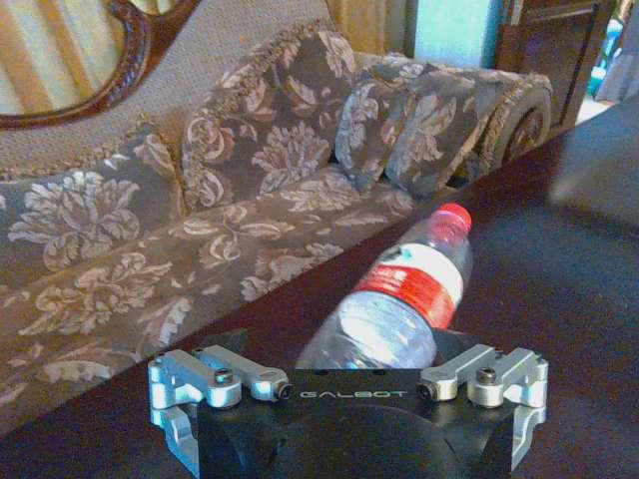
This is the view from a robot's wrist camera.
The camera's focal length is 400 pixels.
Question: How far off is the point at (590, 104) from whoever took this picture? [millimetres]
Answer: 3266

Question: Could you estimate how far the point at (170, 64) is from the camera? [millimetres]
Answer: 1268

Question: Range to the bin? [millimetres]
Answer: No bin in view.

